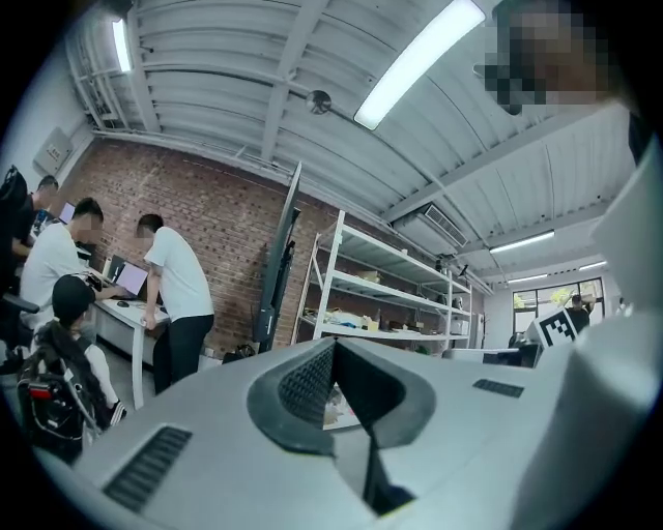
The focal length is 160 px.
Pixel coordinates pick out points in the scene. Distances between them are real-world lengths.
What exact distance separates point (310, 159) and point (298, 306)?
1866 mm

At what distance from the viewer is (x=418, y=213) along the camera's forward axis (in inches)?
80.46

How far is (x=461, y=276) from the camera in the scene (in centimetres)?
276.3

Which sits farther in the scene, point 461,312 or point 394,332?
point 461,312

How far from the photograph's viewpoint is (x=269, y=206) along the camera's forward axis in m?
1.75

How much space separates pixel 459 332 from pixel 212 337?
3.48 metres

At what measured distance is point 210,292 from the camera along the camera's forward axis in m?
1.32

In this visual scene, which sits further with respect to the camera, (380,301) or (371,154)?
(380,301)

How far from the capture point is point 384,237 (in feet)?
8.13

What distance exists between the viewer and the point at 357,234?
54.79 inches

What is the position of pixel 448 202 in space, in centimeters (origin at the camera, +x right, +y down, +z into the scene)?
(172.7, -91.7, 194.2)

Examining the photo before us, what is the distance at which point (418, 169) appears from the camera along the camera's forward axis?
1611 millimetres

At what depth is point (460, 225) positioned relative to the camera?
7.500 ft

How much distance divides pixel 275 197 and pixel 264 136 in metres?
0.74

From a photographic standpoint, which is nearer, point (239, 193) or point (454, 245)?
point (239, 193)

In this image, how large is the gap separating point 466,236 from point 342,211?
9.243ft

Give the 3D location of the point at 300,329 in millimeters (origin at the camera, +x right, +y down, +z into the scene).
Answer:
(-346, 724, 1604)
